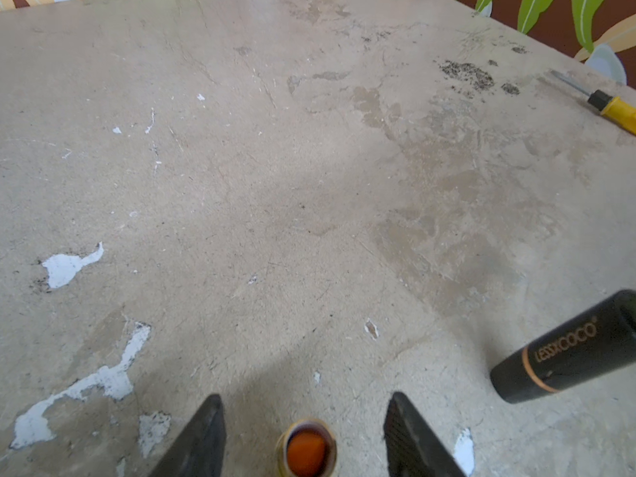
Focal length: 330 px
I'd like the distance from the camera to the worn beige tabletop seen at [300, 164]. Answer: 24.5 cm
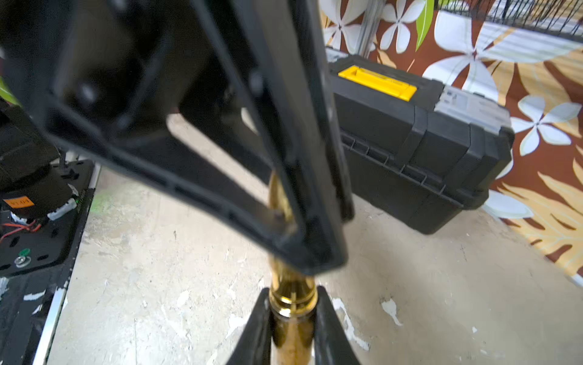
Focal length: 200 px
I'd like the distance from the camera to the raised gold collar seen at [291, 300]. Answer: 7.4 cm
